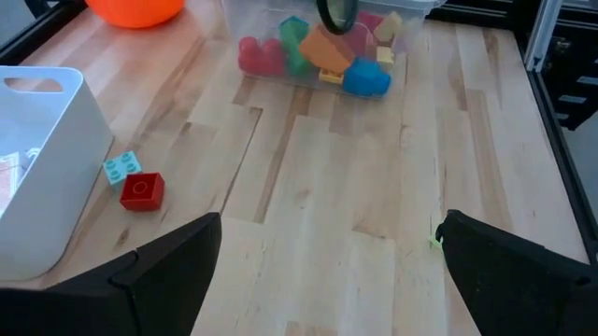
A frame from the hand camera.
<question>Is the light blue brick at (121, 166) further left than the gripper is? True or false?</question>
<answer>True.</answer>
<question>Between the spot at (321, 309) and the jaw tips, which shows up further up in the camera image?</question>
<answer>The jaw tips.</answer>
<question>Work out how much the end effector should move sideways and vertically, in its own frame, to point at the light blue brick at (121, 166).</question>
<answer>7.7 inches left / 1.8 inches down.</answer>
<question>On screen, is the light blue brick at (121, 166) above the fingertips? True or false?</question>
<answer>True.</answer>
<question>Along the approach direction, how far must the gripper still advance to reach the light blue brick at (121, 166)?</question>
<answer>7.7 inches.</answer>
